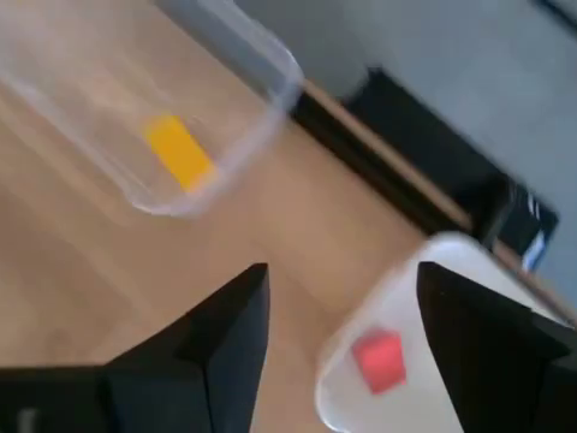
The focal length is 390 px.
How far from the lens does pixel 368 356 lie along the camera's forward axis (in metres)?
0.30

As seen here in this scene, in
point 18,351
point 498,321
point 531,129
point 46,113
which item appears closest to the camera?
point 498,321

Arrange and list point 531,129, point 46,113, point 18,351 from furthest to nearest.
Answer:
point 531,129 > point 46,113 > point 18,351

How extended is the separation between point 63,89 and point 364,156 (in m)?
0.25

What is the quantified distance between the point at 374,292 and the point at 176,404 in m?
0.28

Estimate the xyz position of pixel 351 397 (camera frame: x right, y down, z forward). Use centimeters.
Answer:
(4.9, 13.9, 29.9)

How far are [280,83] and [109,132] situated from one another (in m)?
0.14

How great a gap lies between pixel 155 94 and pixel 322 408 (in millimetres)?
283

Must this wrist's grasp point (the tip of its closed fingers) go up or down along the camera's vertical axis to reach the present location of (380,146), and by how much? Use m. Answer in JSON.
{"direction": "up", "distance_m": 0.078}

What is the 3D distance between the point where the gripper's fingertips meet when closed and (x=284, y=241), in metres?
0.21

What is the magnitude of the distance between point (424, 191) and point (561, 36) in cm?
84.1

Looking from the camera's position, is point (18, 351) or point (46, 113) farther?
point (46, 113)

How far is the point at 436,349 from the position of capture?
9.2 centimetres

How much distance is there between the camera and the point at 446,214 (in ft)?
1.05

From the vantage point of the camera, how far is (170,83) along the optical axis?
32.9cm

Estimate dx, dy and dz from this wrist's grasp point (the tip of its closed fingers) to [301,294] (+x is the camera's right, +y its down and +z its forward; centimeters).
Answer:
(-0.4, 4.3, 20.1)

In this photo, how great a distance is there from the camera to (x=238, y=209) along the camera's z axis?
1.041 ft

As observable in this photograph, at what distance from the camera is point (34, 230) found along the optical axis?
0.30 metres

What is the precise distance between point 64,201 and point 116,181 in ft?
0.14

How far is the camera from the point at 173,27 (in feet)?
1.11

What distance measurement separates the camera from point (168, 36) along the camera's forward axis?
33.6 centimetres

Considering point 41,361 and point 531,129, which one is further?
point 531,129

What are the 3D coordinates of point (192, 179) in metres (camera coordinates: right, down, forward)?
(-0.072, -0.028, 0.301)

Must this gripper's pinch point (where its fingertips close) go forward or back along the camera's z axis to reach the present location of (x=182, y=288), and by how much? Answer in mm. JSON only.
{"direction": "forward", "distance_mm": 196}

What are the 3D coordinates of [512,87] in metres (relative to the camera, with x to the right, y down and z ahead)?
(0.489, -0.282, 0.831)

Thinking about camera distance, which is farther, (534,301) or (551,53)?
(551,53)

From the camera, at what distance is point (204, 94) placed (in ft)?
1.08
